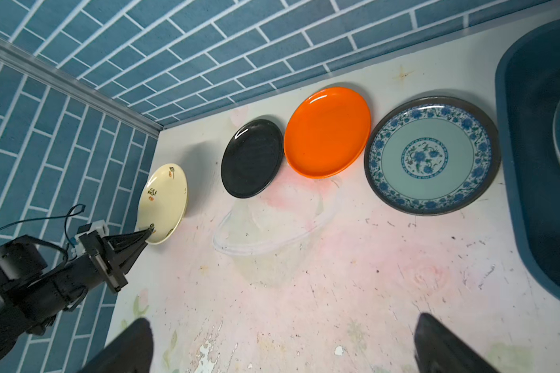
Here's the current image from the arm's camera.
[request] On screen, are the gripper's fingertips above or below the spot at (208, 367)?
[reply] above
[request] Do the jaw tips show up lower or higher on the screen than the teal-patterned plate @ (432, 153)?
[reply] lower
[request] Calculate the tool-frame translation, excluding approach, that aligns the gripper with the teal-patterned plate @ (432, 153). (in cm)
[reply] right by 20.3 cm; down by 4.3 cm
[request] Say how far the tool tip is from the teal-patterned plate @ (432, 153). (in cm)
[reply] ~33.2 cm
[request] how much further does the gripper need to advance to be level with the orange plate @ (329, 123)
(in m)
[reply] ~0.373 m
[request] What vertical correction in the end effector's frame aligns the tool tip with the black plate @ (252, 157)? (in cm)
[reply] down by 11.5 cm
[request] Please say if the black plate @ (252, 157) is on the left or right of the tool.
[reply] left
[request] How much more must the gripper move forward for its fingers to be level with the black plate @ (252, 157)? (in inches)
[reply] ~16.5 in
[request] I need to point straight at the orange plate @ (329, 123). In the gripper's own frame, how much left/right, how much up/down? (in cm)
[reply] right by 9.0 cm; down by 3.9 cm
